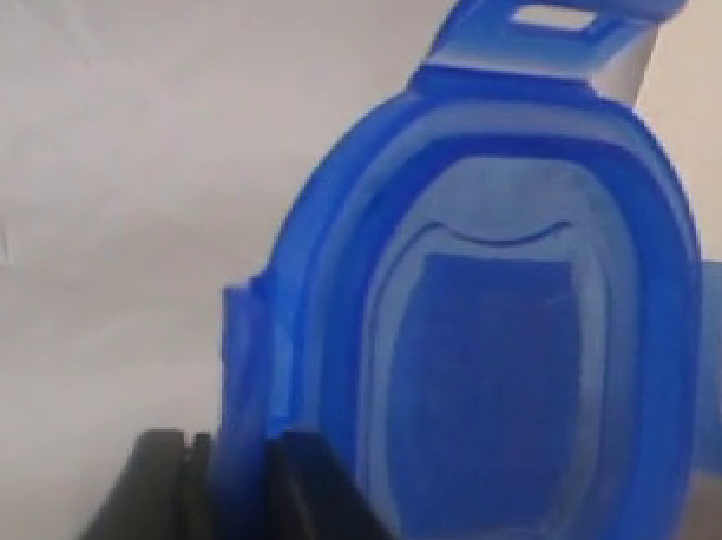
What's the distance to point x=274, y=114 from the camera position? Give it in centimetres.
46.5
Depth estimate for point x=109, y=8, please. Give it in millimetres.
429
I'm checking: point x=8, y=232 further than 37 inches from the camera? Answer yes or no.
no
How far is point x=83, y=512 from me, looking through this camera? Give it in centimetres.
49.1
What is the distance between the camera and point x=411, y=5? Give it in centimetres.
46.7
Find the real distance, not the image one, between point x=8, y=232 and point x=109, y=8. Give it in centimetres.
9.5
